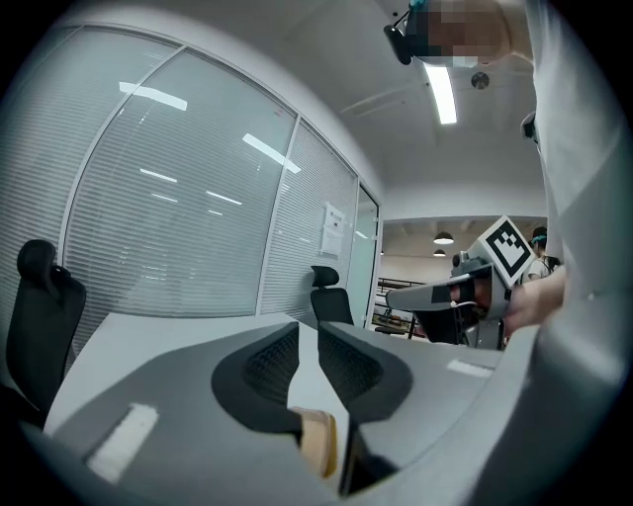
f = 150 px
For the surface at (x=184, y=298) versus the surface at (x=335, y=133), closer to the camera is the surface at (x=184, y=298).
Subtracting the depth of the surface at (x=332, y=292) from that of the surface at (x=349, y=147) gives 56 centimeters.
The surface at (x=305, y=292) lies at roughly 120 centimeters from the camera.
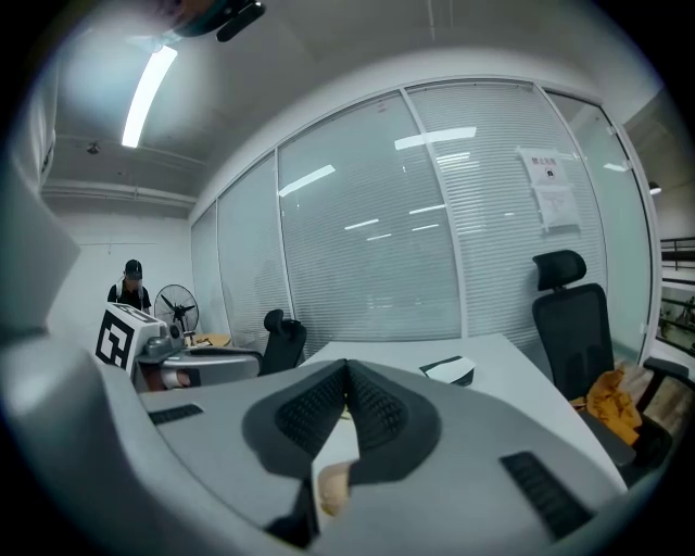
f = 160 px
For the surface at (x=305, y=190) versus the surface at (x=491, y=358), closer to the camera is the surface at (x=491, y=358).
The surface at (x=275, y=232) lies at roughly 119 centimeters from the camera.
